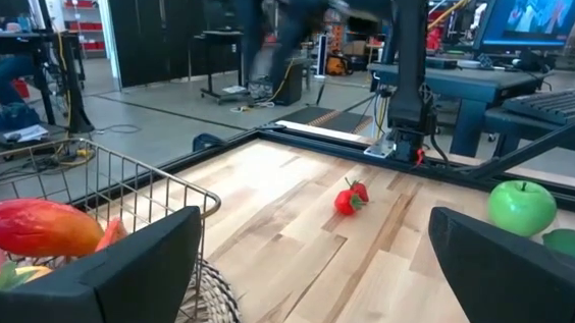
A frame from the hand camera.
**Question:** What depth would a depth sensor at the camera report for the spot at pixel column 153, row 160? Answer in a sentence.
**Answer:** The depth of the spot at pixel column 153, row 160 is 276.2 cm.

**Question:** When you look at this photo, can you tell me which of the two, the spot at pixel column 350, row 82 or the spot at pixel column 189, row 237, is positioned farther away from the camera that took it? Answer in a sentence.
**Answer:** Ranking the spot at pixel column 350, row 82 and the spot at pixel column 189, row 237 by depth, the farther comes out as the spot at pixel column 350, row 82.

**Question:** Now find how far the spot at pixel column 417, row 2 is from the spot at pixel column 350, row 82. Answer in a sentence.
**Answer:** The estimated distance from the spot at pixel column 417, row 2 to the spot at pixel column 350, row 82 is 495.8 cm.

**Question:** Tell me the distance between the camera and the spot at pixel column 215, row 230. Answer in a sentence.
**Answer:** Seen from the camera, the spot at pixel column 215, row 230 lies at a depth of 46.4 cm.

**Question:** Less than 43 cm from the camera: is that where the spot at pixel column 532, row 21 is? (yes/no)
**Answer:** no

**Question:** The spot at pixel column 189, row 237 to the spot at pixel column 153, row 160, how far? Answer in a sentence.
**Answer:** A string stretched from the spot at pixel column 189, row 237 to the spot at pixel column 153, row 160 would measure 288.3 cm.

**Question:** Tell me how far it is between the spot at pixel column 532, row 21 and the spot at pixel column 527, row 222. Answer in a sentence.
**Answer:** In the real scene, the spot at pixel column 532, row 21 and the spot at pixel column 527, row 222 are separated by 80.7 cm, point to point.

**Question:** What is the distance between the camera and the spot at pixel column 417, row 2? Answer in a sentence.
**Answer:** The spot at pixel column 417, row 2 sits 48.3 cm from the camera.

